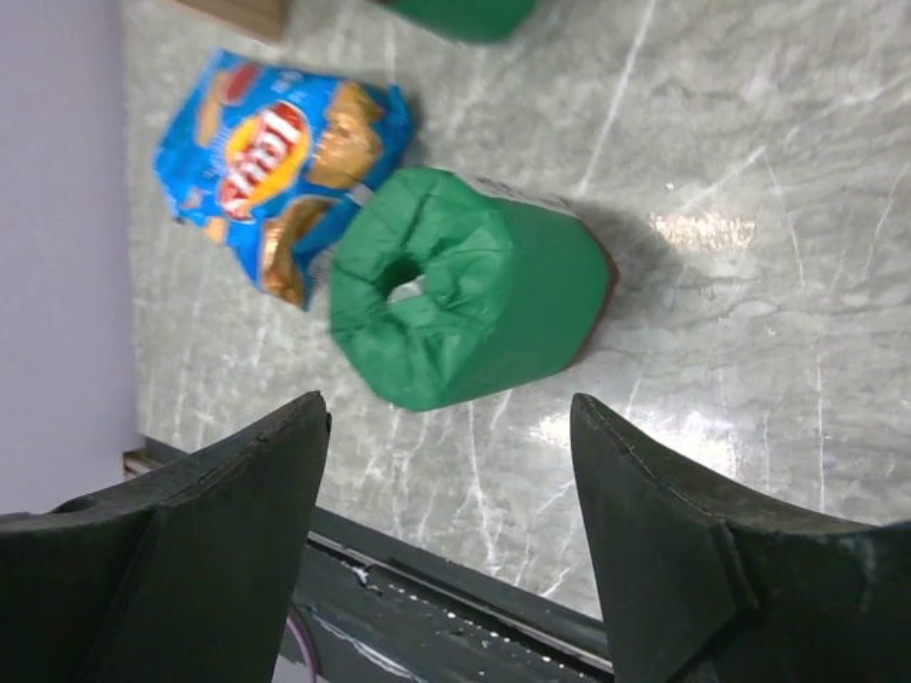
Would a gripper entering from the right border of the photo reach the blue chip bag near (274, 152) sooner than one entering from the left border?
No
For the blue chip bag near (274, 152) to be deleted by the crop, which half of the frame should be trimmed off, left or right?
Left
